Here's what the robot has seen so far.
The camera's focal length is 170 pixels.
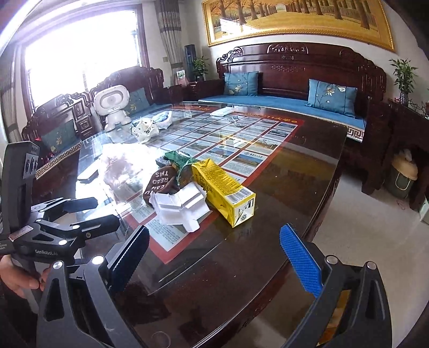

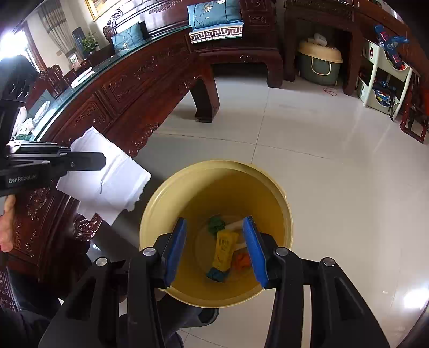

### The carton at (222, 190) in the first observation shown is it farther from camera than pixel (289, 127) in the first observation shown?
no

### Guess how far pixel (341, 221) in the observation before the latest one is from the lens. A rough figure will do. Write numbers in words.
seven hundred twenty-eight millimetres

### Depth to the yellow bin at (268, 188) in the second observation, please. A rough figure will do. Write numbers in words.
three hundred millimetres

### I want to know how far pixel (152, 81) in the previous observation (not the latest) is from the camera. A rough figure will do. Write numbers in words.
one thousand nine hundred forty-eight millimetres

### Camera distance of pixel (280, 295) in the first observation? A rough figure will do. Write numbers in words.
five hundred twelve millimetres

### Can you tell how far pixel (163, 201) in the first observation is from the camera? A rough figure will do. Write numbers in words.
two hundred fifty-one millimetres

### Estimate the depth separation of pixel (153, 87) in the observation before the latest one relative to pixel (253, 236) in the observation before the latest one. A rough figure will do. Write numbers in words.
one thousand seven hundred eighty-one millimetres

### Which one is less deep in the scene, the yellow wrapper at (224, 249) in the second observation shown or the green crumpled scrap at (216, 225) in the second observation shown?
the yellow wrapper

